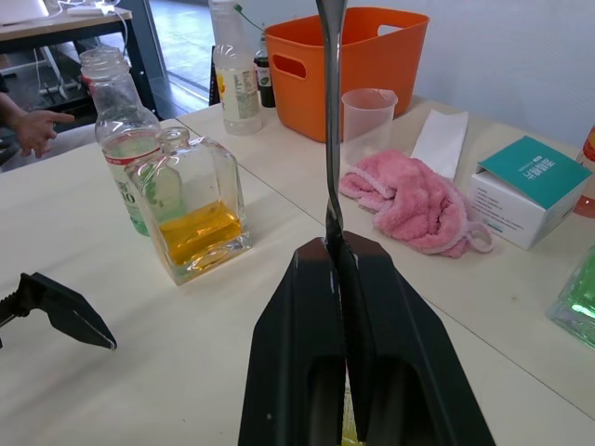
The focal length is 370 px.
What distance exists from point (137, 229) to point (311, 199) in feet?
0.687

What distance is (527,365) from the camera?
0.282 metres

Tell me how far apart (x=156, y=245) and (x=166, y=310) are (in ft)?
0.207

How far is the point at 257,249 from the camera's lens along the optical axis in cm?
39.5

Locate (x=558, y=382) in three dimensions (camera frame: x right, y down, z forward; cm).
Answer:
(19.6, 12.3, 27.1)

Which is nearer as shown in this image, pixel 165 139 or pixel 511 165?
pixel 165 139

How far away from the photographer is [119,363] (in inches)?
11.67

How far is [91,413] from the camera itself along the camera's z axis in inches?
10.51

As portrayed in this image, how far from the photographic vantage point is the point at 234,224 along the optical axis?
1.191ft

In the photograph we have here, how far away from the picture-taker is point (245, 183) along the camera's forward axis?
19.35 inches

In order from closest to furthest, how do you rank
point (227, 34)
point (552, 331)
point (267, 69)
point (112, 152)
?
point (552, 331) < point (112, 152) < point (227, 34) < point (267, 69)

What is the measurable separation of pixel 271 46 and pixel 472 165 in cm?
33.7

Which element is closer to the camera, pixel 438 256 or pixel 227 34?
pixel 438 256

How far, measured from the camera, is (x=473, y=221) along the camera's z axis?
0.375m

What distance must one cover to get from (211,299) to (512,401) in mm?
258

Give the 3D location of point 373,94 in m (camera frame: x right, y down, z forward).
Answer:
(0.107, -0.176, 0.513)

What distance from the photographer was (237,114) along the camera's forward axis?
576 mm

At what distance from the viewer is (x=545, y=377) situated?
27.4 cm

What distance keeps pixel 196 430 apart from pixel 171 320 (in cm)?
10.4

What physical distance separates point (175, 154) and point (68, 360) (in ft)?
0.634

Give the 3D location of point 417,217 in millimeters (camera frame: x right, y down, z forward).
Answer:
(123, -1, 373)

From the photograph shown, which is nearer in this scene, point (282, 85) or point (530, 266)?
point (530, 266)

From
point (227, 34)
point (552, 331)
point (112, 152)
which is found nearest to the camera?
point (552, 331)
